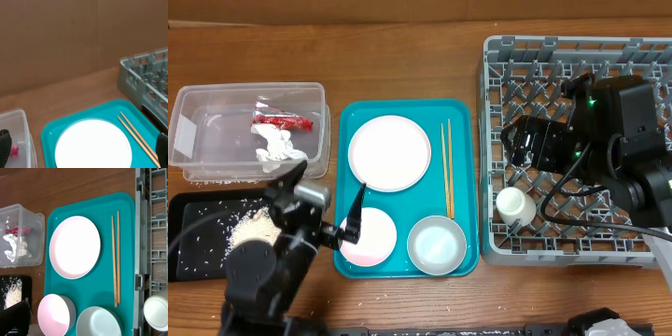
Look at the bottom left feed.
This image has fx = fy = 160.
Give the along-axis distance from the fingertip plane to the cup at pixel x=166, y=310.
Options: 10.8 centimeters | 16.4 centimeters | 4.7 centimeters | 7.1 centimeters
10.8 centimeters
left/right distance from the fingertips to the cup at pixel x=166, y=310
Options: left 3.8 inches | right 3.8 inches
right 3.8 inches
